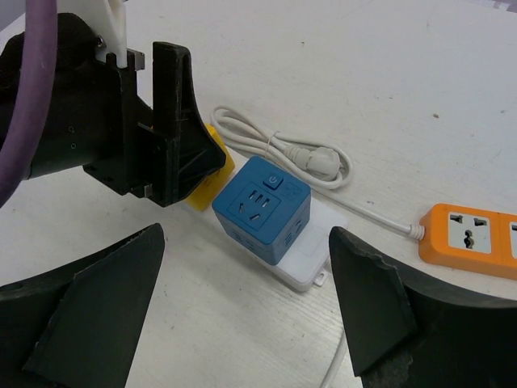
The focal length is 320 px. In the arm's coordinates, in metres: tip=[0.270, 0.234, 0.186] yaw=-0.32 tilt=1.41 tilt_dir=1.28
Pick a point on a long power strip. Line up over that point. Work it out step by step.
Long power strip: at (300, 268)
Where the gripper would land: (275, 305)
Offset right in the image ≈ 0.025 m
Offset up in the image ≈ 0.024 m
Image right, in the arm's axes = (cos(yaw), sin(yaw)) = (cos(-0.32), sin(-0.32)) = (0.949, -0.315)
Image up, in the arm's axes = (-sin(yaw), cos(yaw)) = (0.315, 0.949)
Move = offset right · image right + offset up · image up = 0.025 · (0.949, -0.315) + 0.024 · (0.315, 0.949) = (0.031, 0.015) m
Target = tip + move = (0.270, 0.234) + (0.031, 0.015) = (0.301, 0.249) m
Distance to move = √(0.031² + 0.015²) = 0.034 m
Lined up already (within 0.02 m)? 0.034 ≥ 0.02, so no
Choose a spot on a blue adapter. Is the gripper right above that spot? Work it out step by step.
Blue adapter: at (262, 208)
Where the gripper would land: (275, 305)
Offset right in the image ≈ -0.001 m
Offset up in the image ≈ 0.054 m
Image right, in the arm's axes = (cos(yaw), sin(yaw)) = (cos(-0.32), sin(-0.32)) = (0.949, -0.315)
Image up, in the arm's axes = (-sin(yaw), cos(yaw)) = (0.315, 0.949)
Move = offset right · image right + offset up · image up = -0.001 · (0.949, -0.315) + 0.054 · (0.315, 0.949) = (0.016, 0.052) m
Target = tip + move = (0.270, 0.234) + (0.016, 0.052) = (0.286, 0.286) m
Distance to move = √(0.016² + 0.052²) = 0.054 m
Lined up (within 0.02 m)? 0.054 ≥ 0.02, so no
